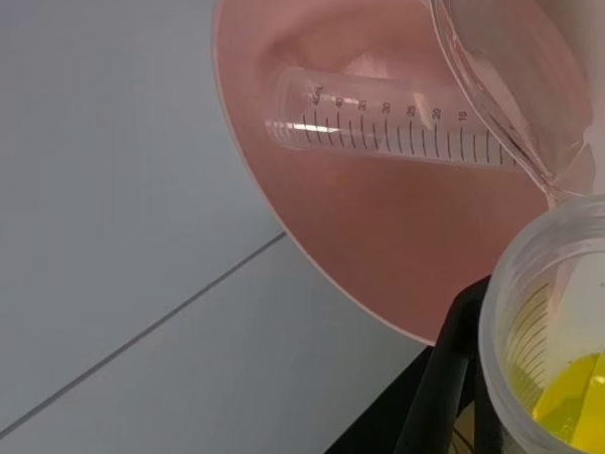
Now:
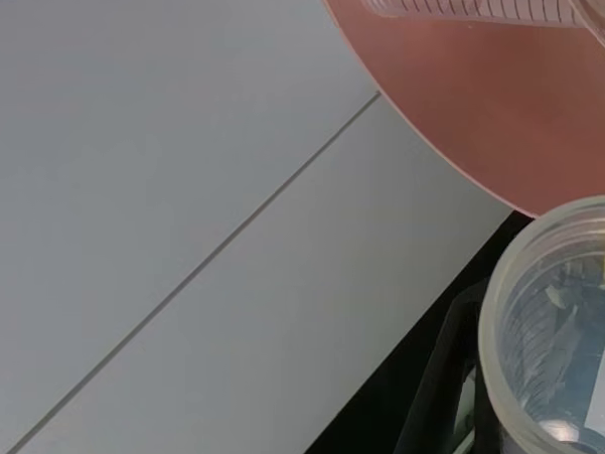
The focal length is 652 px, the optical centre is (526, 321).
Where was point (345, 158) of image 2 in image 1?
[232, 299]
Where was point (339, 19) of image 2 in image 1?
[245, 149]
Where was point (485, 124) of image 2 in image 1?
[378, 253]
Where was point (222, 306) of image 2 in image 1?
[72, 447]
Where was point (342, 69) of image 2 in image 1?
[239, 213]
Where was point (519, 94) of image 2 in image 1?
[411, 229]
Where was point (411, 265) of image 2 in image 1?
[289, 420]
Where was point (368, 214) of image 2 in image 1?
[249, 361]
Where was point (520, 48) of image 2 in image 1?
[414, 190]
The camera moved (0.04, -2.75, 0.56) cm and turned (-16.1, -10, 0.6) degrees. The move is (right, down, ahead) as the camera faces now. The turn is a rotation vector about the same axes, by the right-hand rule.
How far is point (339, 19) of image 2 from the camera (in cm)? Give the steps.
Same point in image 1: (245, 149)
Lens distortion: small
Corrected for the turn = (245, 149) rotated by (16.1, 10, -0.6) degrees = (345, -48)
Shift in y = -48 - 19 = -67 px
Pixels from centre = -48 - 321 = -369 px
Depth = (focal length * move down - pixels from centre * move ahead) / shift = (652 * (-2.75) - (-369) * 0.56) / (-67) = (-1793 - (-206.64)) / (-67) = -1586.36 / (-67) = 23.7 cm
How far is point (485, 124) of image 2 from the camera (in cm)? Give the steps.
Same point in image 1: (378, 253)
Lens distortion: small
Corrected for the turn = (378, 253) rotated by (16.1, 10, -0.6) degrees = (487, 62)
Shift in y = 62 - 124 = -62 px
Pixels from centre = 62 - 321 = -259 px
Depth = (focal length * move down - pixels from centre * move ahead) / shift = (652 * (-2.75) - (-259) * 0.56) / (-62) = (-1793 - (-145.04)) / (-62) = -1647.96 / (-62) = 26.6 cm
